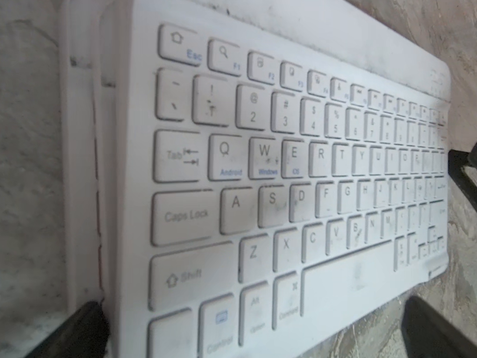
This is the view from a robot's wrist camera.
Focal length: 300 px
In the wrist camera view, aligning the jaws with the white-keyed keypad takes a move of 0.02 metres to the right and 0.02 metres up.
Moving straight along its axis, the tool tip reaches the level of the white-keyed keypad after 0.05 metres.
